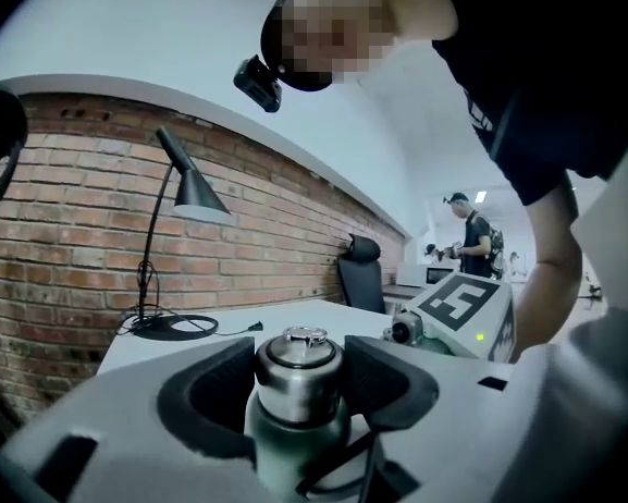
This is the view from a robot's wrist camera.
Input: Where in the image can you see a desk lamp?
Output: 186,193
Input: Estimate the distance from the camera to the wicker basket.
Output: I can't tell, because I don't see any wicker basket.
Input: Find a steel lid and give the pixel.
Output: 298,369
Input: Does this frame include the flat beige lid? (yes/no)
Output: no
